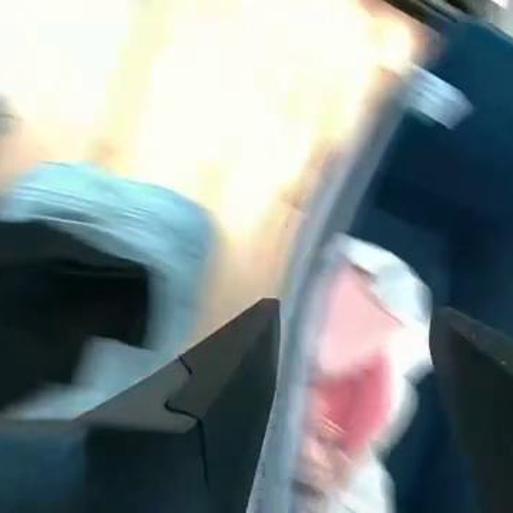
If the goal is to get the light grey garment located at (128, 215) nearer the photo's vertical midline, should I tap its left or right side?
left
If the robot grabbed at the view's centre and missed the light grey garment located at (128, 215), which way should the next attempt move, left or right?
left
